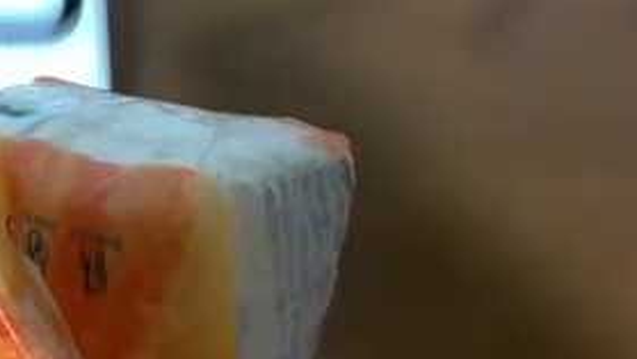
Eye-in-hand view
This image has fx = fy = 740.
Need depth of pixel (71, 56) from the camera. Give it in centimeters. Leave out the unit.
24.7
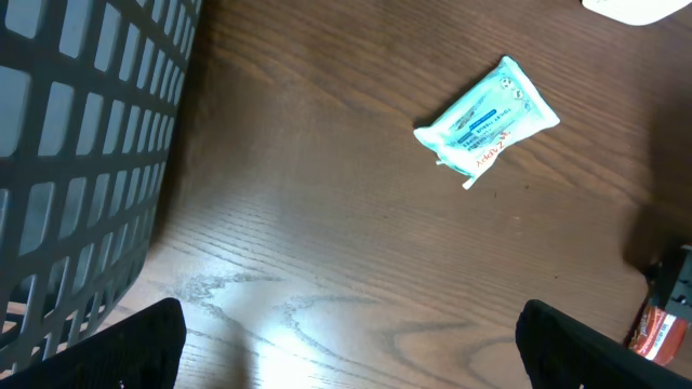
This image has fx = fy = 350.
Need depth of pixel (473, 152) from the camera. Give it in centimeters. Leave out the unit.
34.2
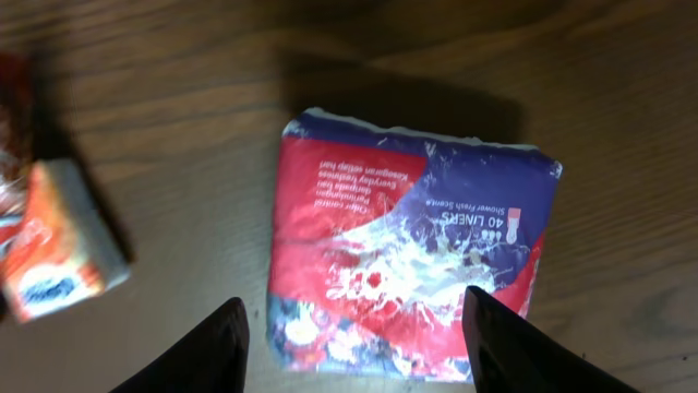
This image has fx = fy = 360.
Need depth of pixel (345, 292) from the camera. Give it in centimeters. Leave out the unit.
16.1
